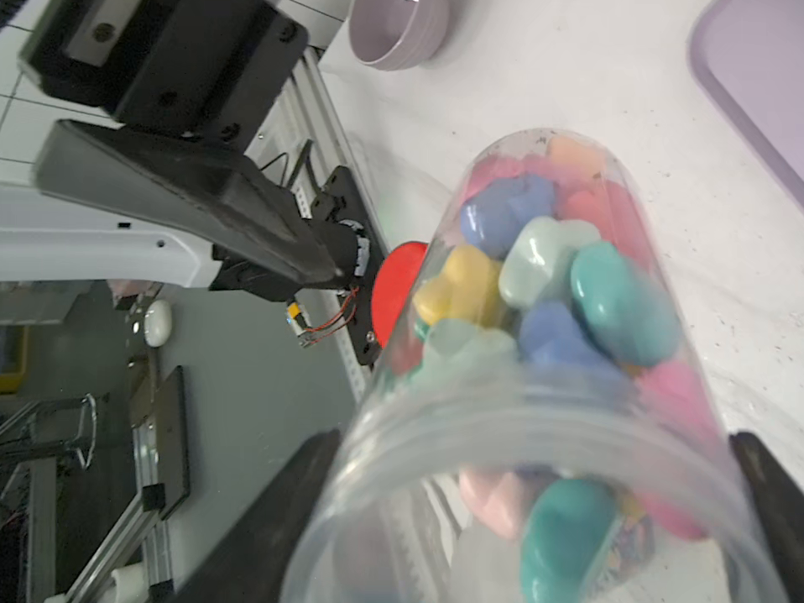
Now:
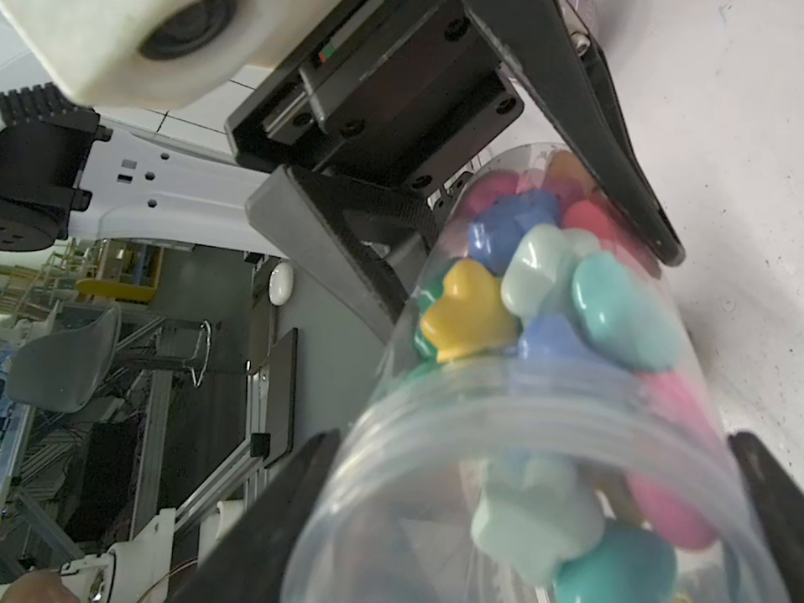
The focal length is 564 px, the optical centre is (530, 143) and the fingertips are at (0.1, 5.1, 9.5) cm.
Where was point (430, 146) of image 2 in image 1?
[227, 88]
